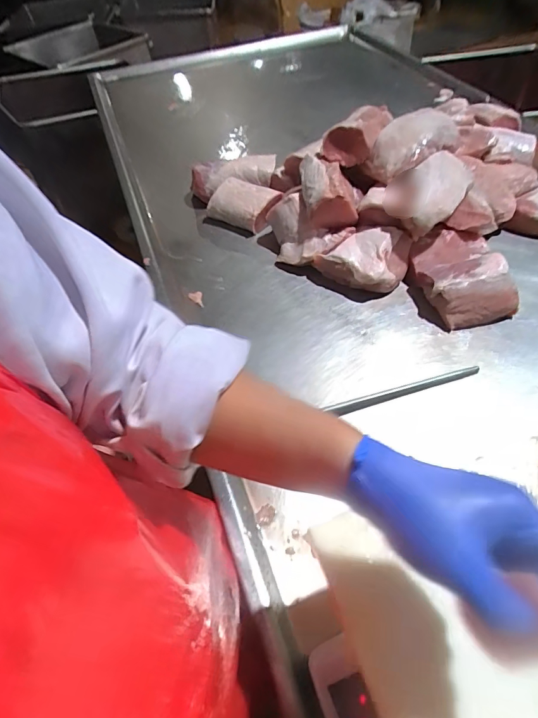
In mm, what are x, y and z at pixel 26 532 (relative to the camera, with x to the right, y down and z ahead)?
(-109, 78, 185)

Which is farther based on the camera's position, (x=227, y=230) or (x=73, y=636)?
(x=227, y=230)

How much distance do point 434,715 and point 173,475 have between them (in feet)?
0.844

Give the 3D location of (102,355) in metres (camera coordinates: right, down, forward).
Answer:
(-0.114, -0.002, 0.282)

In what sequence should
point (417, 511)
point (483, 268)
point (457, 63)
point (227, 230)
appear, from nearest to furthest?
point (417, 511), point (483, 268), point (227, 230), point (457, 63)

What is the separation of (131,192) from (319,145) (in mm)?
507

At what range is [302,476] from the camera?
0.292 meters

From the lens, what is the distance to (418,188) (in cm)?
73.2

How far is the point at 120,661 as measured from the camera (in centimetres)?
21.6

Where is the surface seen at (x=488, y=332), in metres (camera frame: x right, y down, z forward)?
(0.391, -0.048, 0.734)

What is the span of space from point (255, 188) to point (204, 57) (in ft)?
3.460

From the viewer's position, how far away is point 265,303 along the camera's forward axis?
813 mm

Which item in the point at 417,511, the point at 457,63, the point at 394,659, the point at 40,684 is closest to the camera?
the point at 40,684

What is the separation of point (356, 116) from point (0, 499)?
946mm

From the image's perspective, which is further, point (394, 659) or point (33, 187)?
point (394, 659)

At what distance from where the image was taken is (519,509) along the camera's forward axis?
23.5 centimetres

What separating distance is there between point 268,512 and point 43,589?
42.2 centimetres

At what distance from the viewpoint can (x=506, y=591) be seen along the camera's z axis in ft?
0.752

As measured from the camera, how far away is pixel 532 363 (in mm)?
695

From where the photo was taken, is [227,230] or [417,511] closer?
[417,511]

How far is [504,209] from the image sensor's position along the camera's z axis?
0.874 m

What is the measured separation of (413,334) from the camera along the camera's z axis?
747 millimetres

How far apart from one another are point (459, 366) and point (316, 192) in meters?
0.419
